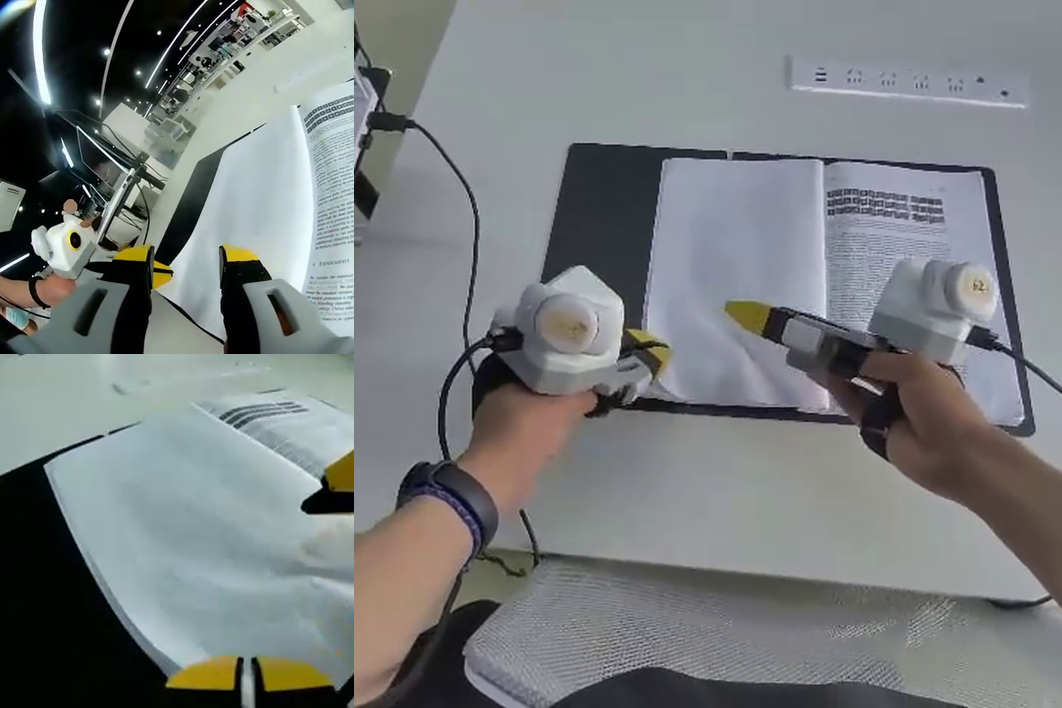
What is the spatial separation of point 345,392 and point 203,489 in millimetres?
390

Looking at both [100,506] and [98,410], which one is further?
[98,410]

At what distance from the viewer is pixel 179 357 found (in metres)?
0.549

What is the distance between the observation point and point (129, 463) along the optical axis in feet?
0.885

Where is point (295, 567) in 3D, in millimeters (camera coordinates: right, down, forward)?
(72, 24, 178)

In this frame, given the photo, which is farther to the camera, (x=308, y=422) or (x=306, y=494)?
(x=308, y=422)

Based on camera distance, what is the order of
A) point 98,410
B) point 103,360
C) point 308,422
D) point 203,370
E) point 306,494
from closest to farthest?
point 306,494 < point 308,422 < point 98,410 < point 203,370 < point 103,360

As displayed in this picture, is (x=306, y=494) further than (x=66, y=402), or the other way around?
(x=66, y=402)

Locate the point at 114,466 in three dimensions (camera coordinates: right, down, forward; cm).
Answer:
(-5.8, -5.7, 26.8)

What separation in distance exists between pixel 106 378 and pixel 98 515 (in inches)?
13.86

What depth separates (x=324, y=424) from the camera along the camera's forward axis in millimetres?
312

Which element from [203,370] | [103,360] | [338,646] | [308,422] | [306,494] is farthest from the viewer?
[103,360]

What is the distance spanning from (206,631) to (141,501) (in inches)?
4.56

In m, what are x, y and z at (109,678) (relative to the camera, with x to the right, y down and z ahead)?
(-0.038, 0.074, 0.142)

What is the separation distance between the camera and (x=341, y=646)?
139 mm

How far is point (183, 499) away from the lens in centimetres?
23.1

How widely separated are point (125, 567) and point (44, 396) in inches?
15.02

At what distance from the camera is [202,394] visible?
15.55 inches

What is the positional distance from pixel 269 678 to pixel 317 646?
71 millimetres

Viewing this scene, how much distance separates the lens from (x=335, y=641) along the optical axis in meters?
0.142

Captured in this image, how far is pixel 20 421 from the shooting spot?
36.6cm

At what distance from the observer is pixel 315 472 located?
24.1 cm

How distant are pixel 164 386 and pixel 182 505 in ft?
0.903
